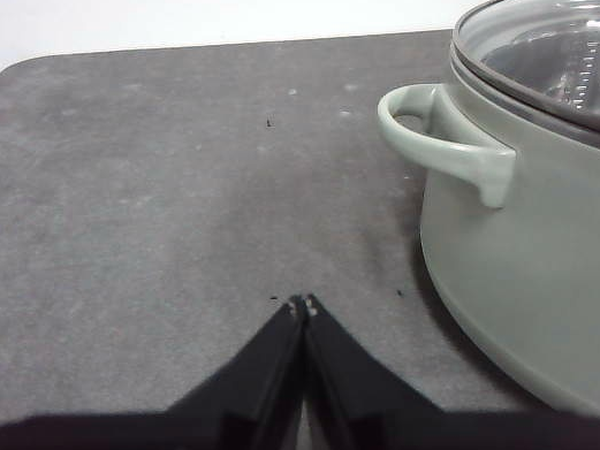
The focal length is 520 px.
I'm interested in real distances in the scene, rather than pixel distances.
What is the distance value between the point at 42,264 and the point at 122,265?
0.175 ft

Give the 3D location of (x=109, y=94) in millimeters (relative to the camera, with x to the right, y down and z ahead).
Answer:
(-214, -147, 587)

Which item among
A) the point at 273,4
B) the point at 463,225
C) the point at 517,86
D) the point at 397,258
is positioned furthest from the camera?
the point at 273,4

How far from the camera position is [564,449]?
5.3 cm

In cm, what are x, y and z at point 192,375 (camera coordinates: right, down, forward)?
(-5.4, 7.6, 26.6)

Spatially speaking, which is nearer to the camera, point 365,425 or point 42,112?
point 365,425

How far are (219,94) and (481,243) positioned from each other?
0.42m

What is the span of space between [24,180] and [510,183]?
0.39 metres

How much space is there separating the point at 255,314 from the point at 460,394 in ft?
0.38

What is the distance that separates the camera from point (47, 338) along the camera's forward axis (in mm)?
290

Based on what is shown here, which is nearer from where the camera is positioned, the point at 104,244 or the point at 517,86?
the point at 517,86

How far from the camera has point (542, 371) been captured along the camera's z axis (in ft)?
0.69

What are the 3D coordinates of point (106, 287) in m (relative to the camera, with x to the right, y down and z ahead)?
(-0.118, 0.038, 0.322)

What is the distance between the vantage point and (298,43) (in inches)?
28.37

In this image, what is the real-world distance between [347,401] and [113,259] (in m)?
0.29

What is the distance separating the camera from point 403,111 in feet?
0.78

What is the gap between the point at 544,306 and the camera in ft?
0.65

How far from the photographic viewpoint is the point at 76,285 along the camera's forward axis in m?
0.32

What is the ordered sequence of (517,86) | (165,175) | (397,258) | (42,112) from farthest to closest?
(42,112) > (165,175) > (397,258) > (517,86)

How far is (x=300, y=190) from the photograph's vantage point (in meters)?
0.40

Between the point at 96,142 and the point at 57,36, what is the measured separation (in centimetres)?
31.7

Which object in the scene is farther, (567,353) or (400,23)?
(400,23)

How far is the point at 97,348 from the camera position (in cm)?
28.3
